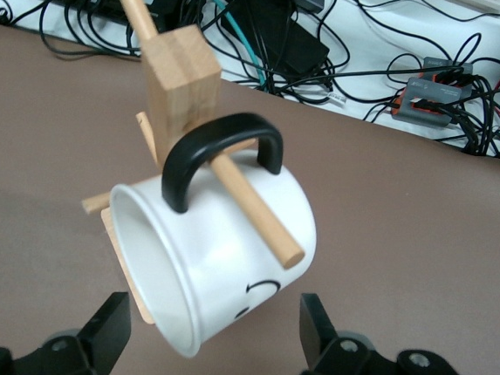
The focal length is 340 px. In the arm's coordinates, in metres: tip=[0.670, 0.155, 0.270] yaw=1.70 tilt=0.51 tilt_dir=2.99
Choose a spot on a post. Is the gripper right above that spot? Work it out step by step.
Post: pixel (181, 88)
Where the gripper would land: (214, 315)
Offset right in the image ≈ -0.019 m
Offset up in the image ≈ 0.078 m
Image right, in the arm's axes = (cos(yaw), sin(yaw)) = (cos(1.70), sin(1.70)) = (-0.129, 0.992)
Image up, in the arm's axes = (-sin(yaw), cos(yaw)) = (-0.992, -0.129)
Move = offset right * image right + offset up * image up = -0.019 * (-0.129, 0.992) + 0.078 * (-0.992, -0.129) = (-0.075, -0.029) m
Goal = tip + move = (0.670, 0.155) + (-0.075, -0.029) = (0.595, 0.126) m
Length of the move = sqrt((-0.075)^2 + (-0.029)^2) = 0.080 m
Lined up (within 0.02 m)? 0.080 >= 0.02, so no
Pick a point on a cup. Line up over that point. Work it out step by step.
Cup: pixel (215, 254)
Where the gripper would land: (214, 315)
Offset right in the image ≈ -0.002 m
Offset up in the image ≈ 0.024 m
Image right, in the arm's axes = (cos(yaw), sin(yaw)) = (cos(1.70), sin(1.70)) = (-0.129, 0.992)
Image up, in the arm's axes = (-sin(yaw), cos(yaw)) = (-0.992, -0.129)
Move = offset right * image right + offset up * image up = -0.002 * (-0.129, 0.992) + 0.024 * (-0.992, -0.129) = (-0.024, -0.005) m
Goal = tip + move = (0.670, 0.155) + (-0.024, -0.005) = (0.646, 0.150) m
Length of the move = sqrt((-0.024)^2 + (-0.005)^2) = 0.025 m
Lined up before moving (within 0.02 m)? 0.025 >= 0.02, so no
